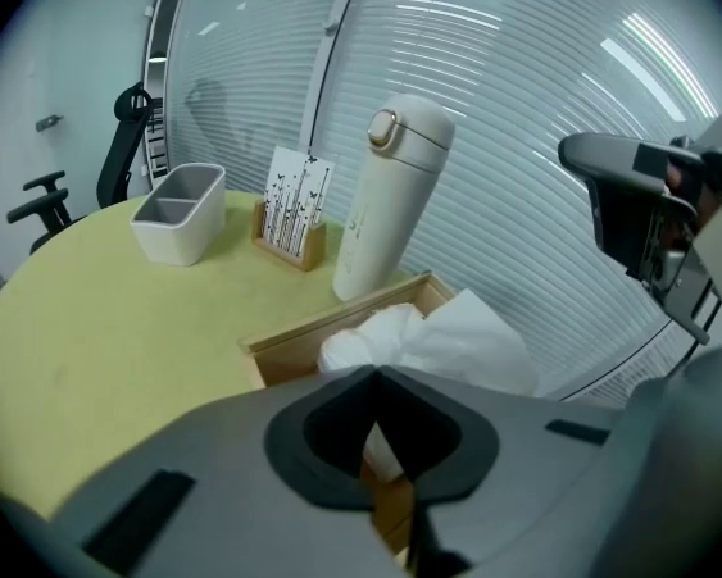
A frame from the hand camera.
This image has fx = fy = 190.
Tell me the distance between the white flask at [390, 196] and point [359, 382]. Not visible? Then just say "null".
12.0 cm
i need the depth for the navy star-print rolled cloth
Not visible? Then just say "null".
null
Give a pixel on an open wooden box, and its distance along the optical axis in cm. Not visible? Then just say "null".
[299, 344], 11.5 cm
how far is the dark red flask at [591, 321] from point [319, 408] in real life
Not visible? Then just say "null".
null
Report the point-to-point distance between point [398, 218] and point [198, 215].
22.4 cm
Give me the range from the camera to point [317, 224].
21.8 cm
